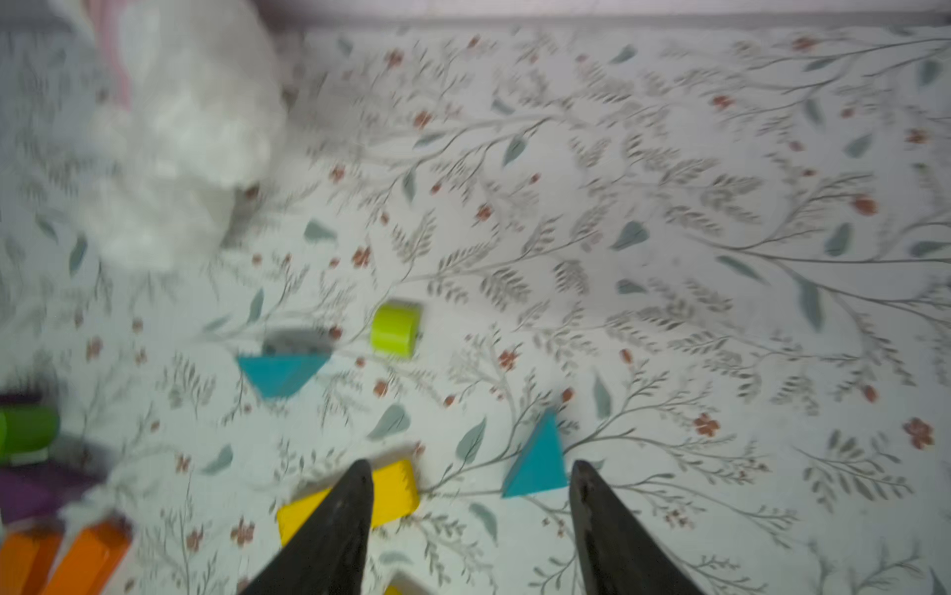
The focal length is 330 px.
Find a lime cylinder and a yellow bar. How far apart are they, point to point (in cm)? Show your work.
Lime cylinder: pixel (395, 329), depth ≈ 24.1 cm
Yellow bar: pixel (397, 492), depth ≈ 21.6 cm
Offset across the image ≈ 9.6 cm
Depth offset = 24.1 - 21.6 = 2.5 cm
Total distance = √(offset across the image² + depth offset²) = √(9.6² + 2.5²) = 9.9 cm
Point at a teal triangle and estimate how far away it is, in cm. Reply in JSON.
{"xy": [538, 460], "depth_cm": 20.3}
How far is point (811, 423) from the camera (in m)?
0.220
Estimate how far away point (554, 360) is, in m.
0.245
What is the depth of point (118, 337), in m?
0.281
